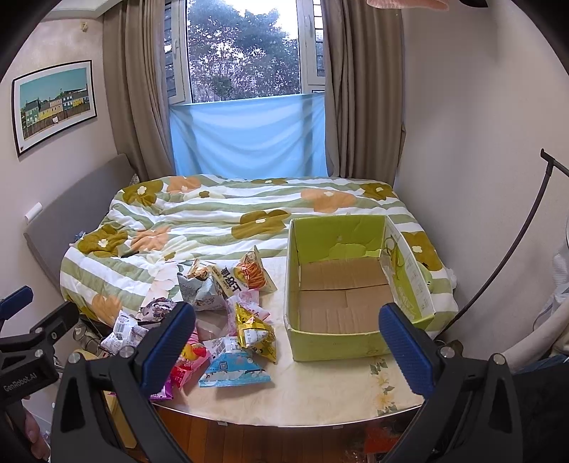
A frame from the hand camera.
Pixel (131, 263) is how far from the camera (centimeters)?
83.4 cm.
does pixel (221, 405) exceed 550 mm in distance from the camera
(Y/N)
N.
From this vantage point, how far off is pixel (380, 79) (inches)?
40.5 in.
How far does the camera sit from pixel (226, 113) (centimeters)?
135.7 cm.
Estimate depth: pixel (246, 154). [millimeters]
1542 mm.
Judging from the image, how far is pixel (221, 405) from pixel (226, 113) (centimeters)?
164.6 cm.
